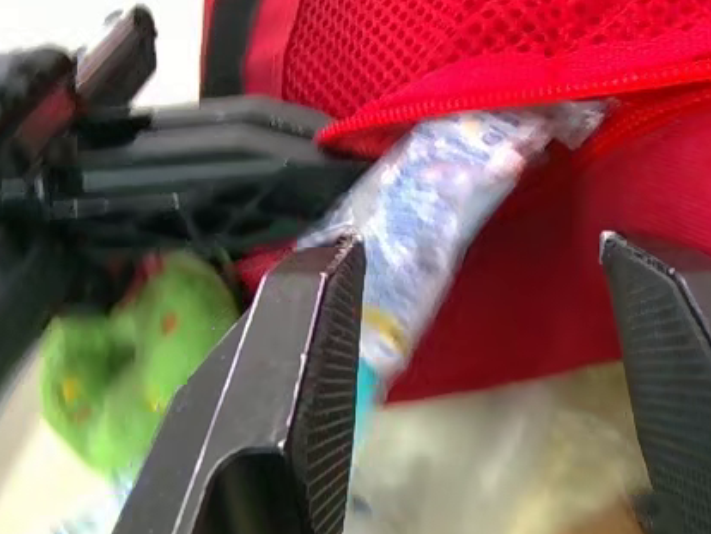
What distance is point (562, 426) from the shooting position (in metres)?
0.118

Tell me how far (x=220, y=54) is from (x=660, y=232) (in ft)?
0.443

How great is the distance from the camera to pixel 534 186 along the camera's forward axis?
10.5 centimetres

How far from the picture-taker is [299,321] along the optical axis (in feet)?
0.233

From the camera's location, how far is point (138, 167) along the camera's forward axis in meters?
0.137

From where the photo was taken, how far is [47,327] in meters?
0.145

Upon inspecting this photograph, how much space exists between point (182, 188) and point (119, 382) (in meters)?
0.051

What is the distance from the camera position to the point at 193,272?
0.151 metres

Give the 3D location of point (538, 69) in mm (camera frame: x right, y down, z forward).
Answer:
(30, -32, 105)

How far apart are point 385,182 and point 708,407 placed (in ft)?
0.223

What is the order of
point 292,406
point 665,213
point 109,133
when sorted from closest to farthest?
1. point 292,406
2. point 665,213
3. point 109,133

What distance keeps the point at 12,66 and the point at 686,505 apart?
0.459 feet

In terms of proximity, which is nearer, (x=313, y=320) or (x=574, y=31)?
(x=313, y=320)

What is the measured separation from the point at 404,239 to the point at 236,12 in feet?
0.348

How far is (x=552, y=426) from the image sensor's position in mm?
119

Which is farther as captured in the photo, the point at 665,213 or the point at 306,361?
the point at 665,213

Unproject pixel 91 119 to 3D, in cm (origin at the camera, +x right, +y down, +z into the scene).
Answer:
(-5.7, -3.2, 14.7)

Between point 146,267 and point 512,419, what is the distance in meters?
0.088

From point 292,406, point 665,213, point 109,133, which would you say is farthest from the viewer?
point 109,133

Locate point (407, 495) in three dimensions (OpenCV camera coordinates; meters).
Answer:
(0.010, 0.043, 0.130)

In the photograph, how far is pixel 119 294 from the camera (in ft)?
0.524

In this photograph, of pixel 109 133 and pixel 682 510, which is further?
pixel 109 133

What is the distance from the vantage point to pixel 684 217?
0.091 metres
